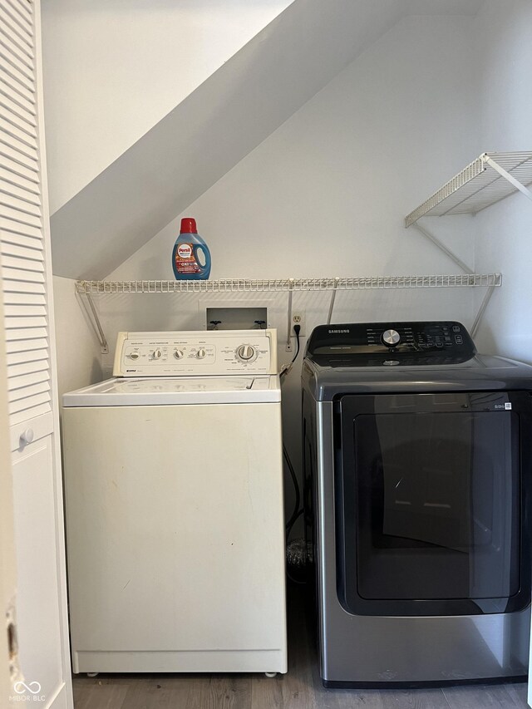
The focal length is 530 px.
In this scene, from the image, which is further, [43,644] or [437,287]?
[437,287]

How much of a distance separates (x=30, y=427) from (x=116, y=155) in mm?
774

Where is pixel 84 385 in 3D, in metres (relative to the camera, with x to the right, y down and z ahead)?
(-0.69, 0.12, 2.03)

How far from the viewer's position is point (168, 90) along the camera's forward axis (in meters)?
1.45

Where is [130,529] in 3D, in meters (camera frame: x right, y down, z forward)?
(-0.39, 0.51, 1.55)

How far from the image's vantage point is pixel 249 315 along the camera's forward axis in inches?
87.7

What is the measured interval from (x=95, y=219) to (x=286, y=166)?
89cm

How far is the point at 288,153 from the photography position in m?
2.19

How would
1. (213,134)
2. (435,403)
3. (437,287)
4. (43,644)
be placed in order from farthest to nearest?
(437,287) → (213,134) → (435,403) → (43,644)

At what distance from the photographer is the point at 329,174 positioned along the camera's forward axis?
2199mm

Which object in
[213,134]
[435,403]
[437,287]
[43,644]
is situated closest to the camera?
[43,644]

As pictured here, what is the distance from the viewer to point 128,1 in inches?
56.4

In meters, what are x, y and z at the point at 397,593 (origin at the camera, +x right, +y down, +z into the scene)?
(0.37, 0.68, 1.51)

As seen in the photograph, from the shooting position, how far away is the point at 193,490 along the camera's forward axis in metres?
1.54

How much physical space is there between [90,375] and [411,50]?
1835 millimetres

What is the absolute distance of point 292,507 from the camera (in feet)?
7.43

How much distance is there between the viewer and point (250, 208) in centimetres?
221

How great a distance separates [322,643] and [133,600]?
1.86ft

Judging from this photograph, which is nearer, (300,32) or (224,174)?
(300,32)

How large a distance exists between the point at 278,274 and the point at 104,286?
69 centimetres

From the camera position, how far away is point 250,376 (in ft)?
6.10

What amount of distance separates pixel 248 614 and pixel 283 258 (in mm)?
1339

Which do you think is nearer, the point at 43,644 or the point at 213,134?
the point at 43,644
